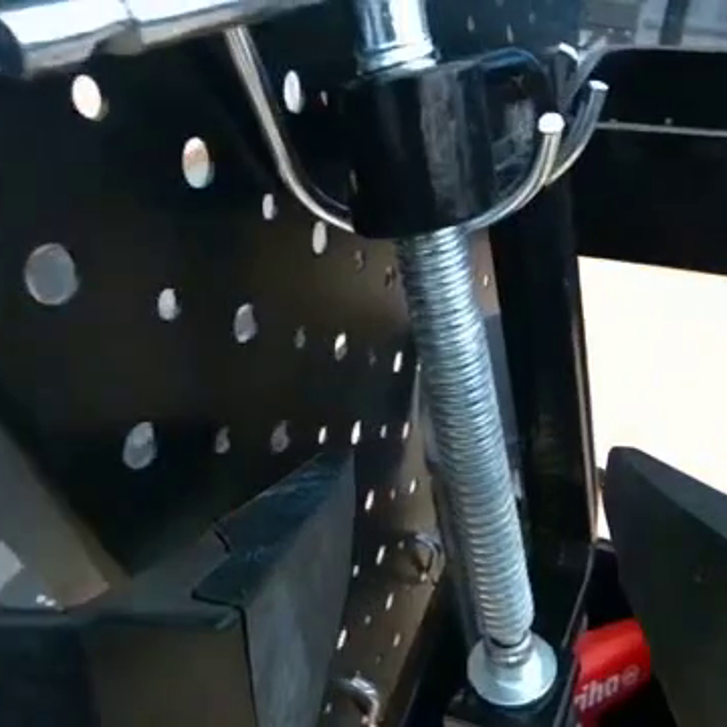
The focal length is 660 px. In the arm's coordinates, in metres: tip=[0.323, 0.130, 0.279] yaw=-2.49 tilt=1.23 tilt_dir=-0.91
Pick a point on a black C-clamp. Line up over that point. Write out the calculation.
Black C-clamp: pixel (445, 142)
Going straight down, the gripper lands at: (487, 518)
Offset right in the image ≈ -0.006 m
Offset up in the image ≈ 0.020 m
Image right, in the arm's axes = (cos(yaw), sin(yaw)) = (cos(-2.49), sin(-2.49)) = (-0.795, -0.606)
Image up, in the arm's axes = (-sin(yaw), cos(yaw)) = (0.606, -0.795)
Move = offset right × image right + offset up × image up = -0.006 × (-0.795, -0.606) + 0.020 × (0.606, -0.795) = (0.017, -0.012) m
New position = tip + move = (0.323, 0.130) + (0.017, -0.012) = (0.340, 0.118) m
Distance to move = √(0.017² + (-0.012)²) = 0.021 m
Lined up to begin with (within 0.02 m)? 0.021 ≥ 0.02, so no
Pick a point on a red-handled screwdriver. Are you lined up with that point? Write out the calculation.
Red-handled screwdriver: pixel (596, 659)
Going straight down, the gripper lands at: (487, 518)
Offset right in the image ≈ 0.040 m
Offset up in the image ≈ 0.026 m (measured in the arm's xy plane; from this camera angle, the point appears below the landing spot)
Image right, in the arm's axes = (cos(yaw), sin(yaw)) = (cos(-2.49), sin(-2.49)) = (-0.795, -0.606)
Image up, in the arm's axes = (-sin(yaw), cos(yaw)) = (0.606, -0.795)
Move = offset right × image right + offset up × image up = 0.040 × (-0.795, -0.606) + 0.026 × (0.606, -0.795) = (-0.016, -0.045) m
New position = tip + move = (0.323, 0.130) + (-0.016, -0.045) = (0.307, 0.085) m
Distance to move = √((-0.016)² + (-0.045)²) = 0.048 m
Lined up (within 0.02 m)? 0.048 ≥ 0.02, so no
